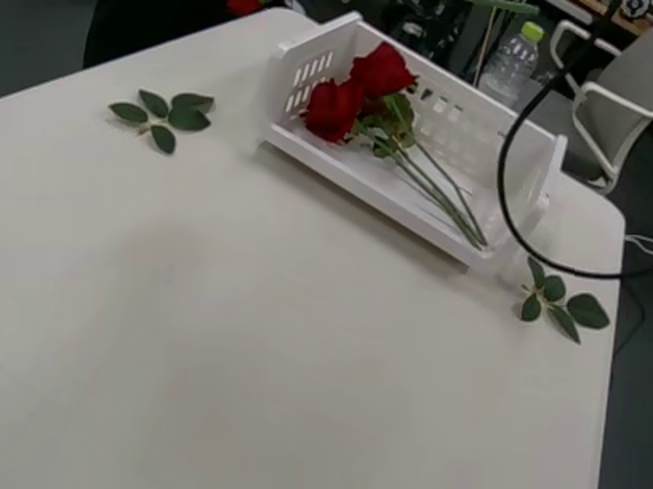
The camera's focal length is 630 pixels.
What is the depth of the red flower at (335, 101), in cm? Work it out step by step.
Real size ≈ 7.4 cm
Endpoints: (320, 136), (344, 83)
Apparent size = √((344 - 320)² + (136 - 83)²) = 58 px
Distance from the camera = focal length × real size / apparent size = 630 × 7.4 / 58 = 80.4 cm
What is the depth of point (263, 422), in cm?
50.6
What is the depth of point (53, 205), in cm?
58.6
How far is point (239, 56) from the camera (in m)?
0.951
